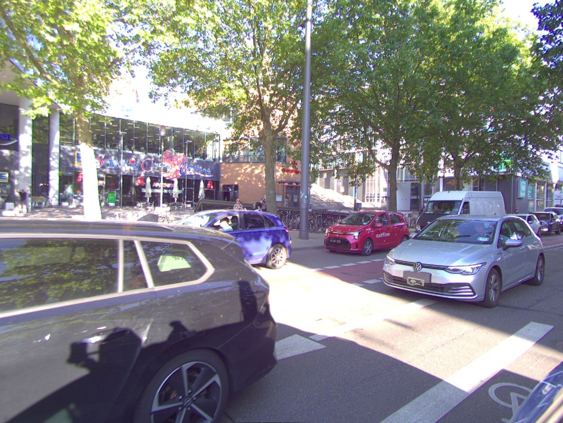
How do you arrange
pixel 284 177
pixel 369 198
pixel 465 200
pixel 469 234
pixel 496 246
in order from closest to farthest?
pixel 496 246 < pixel 469 234 < pixel 465 200 < pixel 284 177 < pixel 369 198

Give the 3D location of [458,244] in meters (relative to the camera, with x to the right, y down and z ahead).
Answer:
(3.01, 0.53, 6.05)

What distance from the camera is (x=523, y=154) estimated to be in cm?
3506

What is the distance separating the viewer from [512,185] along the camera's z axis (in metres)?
53.0

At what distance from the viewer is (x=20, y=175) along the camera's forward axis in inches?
1033

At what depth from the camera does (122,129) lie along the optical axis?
149 ft

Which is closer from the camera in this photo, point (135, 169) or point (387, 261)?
point (387, 261)

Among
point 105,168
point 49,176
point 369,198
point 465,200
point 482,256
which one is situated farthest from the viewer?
point 369,198

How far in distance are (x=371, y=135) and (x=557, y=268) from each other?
1958 centimetres

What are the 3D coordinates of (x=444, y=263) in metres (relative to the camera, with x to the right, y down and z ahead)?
(2.57, 0.78, 5.59)

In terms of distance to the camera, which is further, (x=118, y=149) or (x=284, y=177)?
(x=284, y=177)

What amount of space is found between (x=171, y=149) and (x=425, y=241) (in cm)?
3976

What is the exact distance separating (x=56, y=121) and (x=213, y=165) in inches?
713

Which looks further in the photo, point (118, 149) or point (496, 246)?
point (118, 149)

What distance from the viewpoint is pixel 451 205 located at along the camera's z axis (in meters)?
17.6

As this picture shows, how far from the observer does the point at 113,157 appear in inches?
1490

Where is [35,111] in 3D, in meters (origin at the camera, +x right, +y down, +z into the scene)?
(-7.70, -3.00, 10.65)

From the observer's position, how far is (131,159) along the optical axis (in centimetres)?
3905

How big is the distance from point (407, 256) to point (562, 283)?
3882 millimetres

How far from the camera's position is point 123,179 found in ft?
126

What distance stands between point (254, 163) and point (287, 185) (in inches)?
345

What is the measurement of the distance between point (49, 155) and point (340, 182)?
193 feet

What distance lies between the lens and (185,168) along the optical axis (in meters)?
43.2
